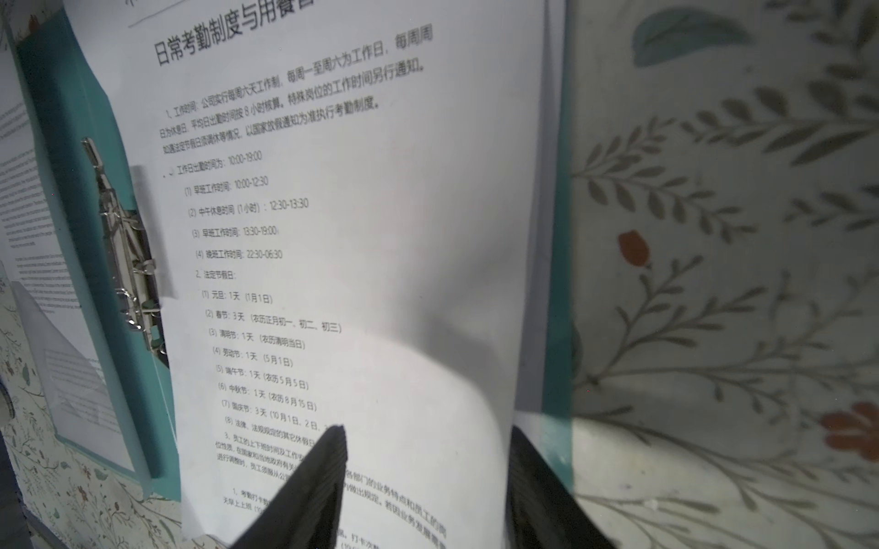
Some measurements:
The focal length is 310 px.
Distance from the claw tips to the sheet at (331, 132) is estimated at 10.4 centimetres.
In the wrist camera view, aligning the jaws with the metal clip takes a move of 15.0 centimetres to the left and 1.6 centimetres up.
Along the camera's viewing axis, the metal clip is 16.1 centimetres out.
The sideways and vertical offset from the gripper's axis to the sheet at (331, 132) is 3.2 centimetres to the left and 7.8 centimetres up.
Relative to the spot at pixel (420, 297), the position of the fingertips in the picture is lower.
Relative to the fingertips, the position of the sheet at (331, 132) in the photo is higher.
